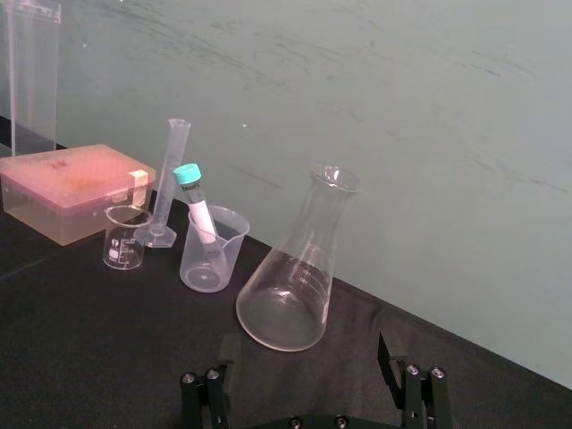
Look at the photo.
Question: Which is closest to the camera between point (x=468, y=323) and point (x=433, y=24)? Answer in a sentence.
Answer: Point (x=433, y=24) is closest.

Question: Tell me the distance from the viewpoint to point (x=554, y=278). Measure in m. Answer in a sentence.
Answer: It's about 0.580 m away.

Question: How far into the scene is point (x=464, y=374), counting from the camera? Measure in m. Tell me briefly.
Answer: Roughly 0.349 m.

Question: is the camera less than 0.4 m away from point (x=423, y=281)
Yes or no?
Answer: No.

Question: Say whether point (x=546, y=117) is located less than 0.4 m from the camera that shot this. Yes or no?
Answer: No.

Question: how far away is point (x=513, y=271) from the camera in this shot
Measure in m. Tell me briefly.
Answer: Maybe 0.599 m.

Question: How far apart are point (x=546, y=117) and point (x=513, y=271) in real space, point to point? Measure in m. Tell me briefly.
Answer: Estimated: 0.254 m.

